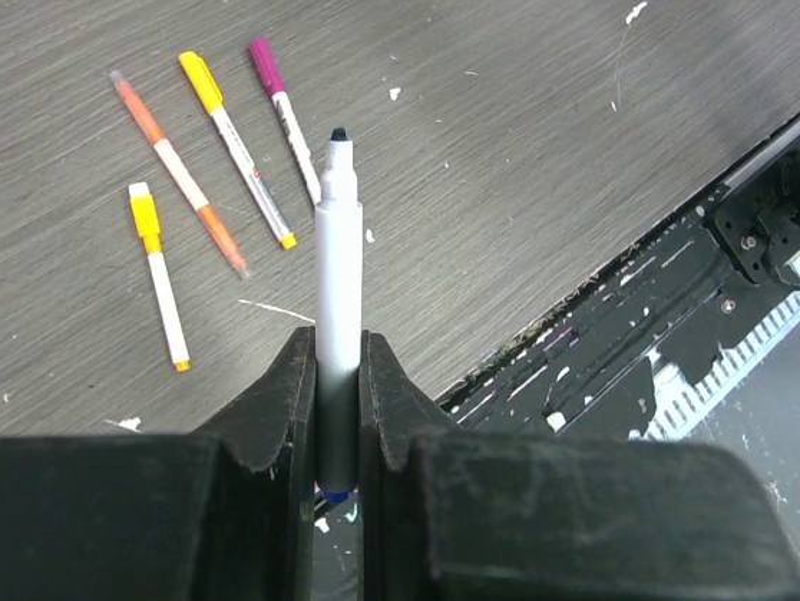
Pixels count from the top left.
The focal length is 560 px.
When adding a border on one side to centre the yellow cap seen at (195,69), which side is left without a border, right or left?
[A] left [B] right
Answer: B
Making a collage where they overlap and the real depth order is kept, which of the yellow cap seen at (195,69) or the white pen seen at (339,213) goes in front?
[A] the white pen [B] the yellow cap
Answer: A
When handing tools across in bottom-to-top image order, which of the white pen seen at (339,213) or the magenta cap seen at (265,66) passes over last?
[A] the magenta cap [B] the white pen
Answer: A
Would pushing the yellow cap seen at (195,69) to the right, as seen from the camera, move it toward the white pen seen at (339,213)?
[A] no [B] yes
Answer: B
To make the white pen seen at (339,213) as far from the camera as the magenta cap seen at (265,66), which way would the white pen seen at (339,213) need to move, toward the camera or away from the camera?
[A] toward the camera [B] away from the camera
Answer: B
